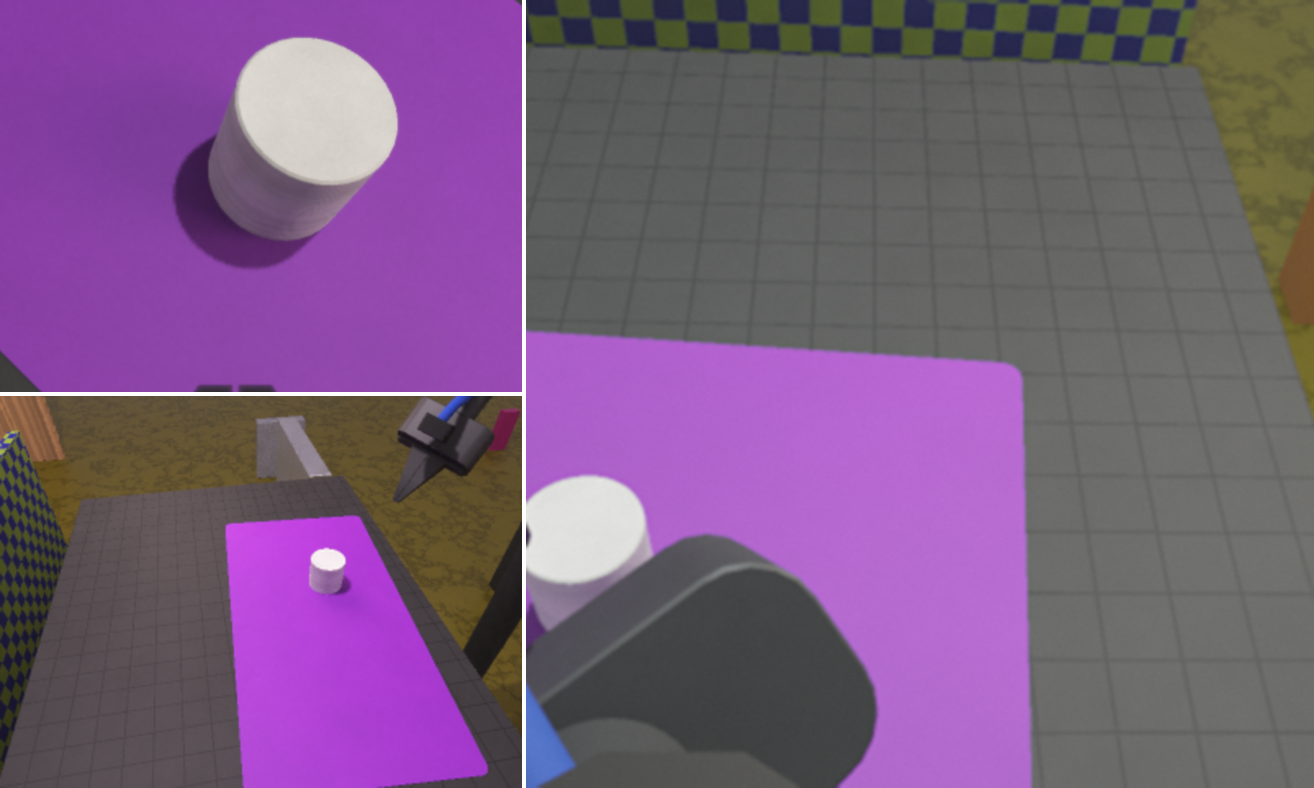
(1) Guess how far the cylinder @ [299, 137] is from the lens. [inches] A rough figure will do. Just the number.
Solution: 8
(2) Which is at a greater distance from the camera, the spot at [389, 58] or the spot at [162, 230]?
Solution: spot at [389, 58]
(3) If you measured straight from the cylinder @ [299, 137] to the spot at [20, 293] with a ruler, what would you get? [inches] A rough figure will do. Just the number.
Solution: 4
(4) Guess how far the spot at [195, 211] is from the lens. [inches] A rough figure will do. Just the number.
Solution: 10
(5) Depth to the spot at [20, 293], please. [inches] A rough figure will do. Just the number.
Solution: 9
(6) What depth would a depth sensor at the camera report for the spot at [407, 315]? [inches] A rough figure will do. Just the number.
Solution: 10
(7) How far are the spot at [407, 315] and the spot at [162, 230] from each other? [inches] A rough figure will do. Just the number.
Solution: 4
